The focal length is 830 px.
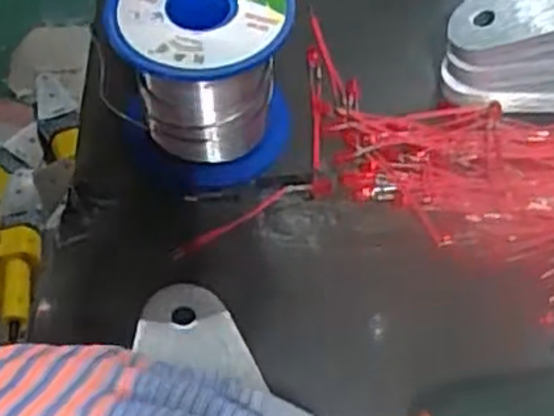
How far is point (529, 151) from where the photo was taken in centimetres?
32.9

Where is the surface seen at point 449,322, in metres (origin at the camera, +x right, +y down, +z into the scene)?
(0.060, 0.040, 0.290)

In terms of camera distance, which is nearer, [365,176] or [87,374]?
[87,374]

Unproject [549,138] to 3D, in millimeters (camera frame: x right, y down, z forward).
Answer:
(106, -27, 333)

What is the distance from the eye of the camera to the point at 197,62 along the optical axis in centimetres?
28.2

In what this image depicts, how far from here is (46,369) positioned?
0.216 metres

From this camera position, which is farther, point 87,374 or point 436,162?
point 436,162

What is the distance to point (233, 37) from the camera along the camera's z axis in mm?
288

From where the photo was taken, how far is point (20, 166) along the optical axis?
125.6 cm

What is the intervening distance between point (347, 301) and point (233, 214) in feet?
0.185

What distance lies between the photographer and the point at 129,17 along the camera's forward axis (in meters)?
0.294

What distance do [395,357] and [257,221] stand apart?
0.241 ft

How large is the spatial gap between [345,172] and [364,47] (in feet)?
0.593

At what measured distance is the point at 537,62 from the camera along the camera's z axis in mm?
328

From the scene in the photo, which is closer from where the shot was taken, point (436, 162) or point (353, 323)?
point (353, 323)

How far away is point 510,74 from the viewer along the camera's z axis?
1.096 feet

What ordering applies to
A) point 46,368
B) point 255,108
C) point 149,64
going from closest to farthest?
point 46,368 < point 149,64 < point 255,108

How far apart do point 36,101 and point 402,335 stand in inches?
47.35

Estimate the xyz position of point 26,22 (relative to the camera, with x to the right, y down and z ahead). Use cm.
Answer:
(-47.1, -34.8, 156.9)

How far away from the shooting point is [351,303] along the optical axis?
294 millimetres

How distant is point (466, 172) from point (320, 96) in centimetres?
6.9

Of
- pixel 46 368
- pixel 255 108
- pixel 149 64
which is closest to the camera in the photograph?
pixel 46 368

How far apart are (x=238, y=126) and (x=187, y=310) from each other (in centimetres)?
7.9
